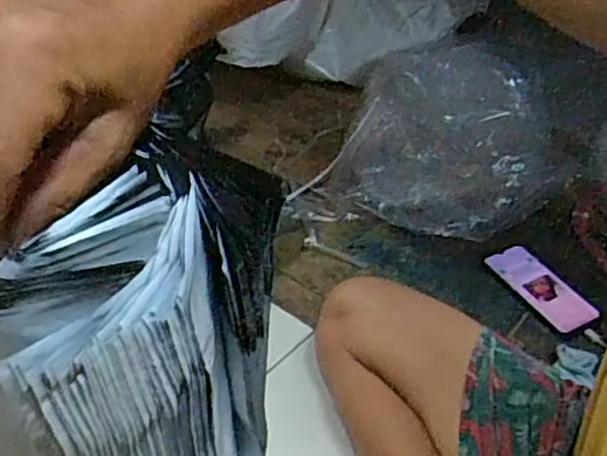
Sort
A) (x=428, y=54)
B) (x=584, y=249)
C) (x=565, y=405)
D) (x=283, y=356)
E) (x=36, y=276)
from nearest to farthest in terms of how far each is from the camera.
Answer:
(x=36, y=276)
(x=565, y=405)
(x=283, y=356)
(x=584, y=249)
(x=428, y=54)

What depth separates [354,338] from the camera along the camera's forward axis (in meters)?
0.67

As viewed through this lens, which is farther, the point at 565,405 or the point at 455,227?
the point at 455,227

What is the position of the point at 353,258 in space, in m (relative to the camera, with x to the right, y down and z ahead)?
(0.071, 0.044, 0.932)

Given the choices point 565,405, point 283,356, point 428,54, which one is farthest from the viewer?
point 428,54

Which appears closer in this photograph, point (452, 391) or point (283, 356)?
point (452, 391)

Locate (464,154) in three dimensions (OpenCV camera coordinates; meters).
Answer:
(0.240, -0.108, 0.976)

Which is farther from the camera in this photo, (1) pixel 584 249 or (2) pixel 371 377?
(1) pixel 584 249

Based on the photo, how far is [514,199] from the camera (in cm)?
96.8

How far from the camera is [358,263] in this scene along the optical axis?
0.92 metres

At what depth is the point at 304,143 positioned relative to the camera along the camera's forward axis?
1152mm

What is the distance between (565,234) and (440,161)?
21.2 cm

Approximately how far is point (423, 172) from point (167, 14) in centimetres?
75.1

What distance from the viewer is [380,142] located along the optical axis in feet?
3.29

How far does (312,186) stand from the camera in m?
1.02

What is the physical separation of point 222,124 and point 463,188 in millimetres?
453

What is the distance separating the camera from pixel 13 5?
8.53 inches

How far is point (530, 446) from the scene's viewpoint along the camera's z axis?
1.882 feet

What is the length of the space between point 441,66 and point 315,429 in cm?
66.7

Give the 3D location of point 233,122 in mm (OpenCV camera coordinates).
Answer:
(-126, -190, 1182)

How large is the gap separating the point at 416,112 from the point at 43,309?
893mm

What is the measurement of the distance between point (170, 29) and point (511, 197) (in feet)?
2.60

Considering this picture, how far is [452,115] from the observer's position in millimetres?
1021
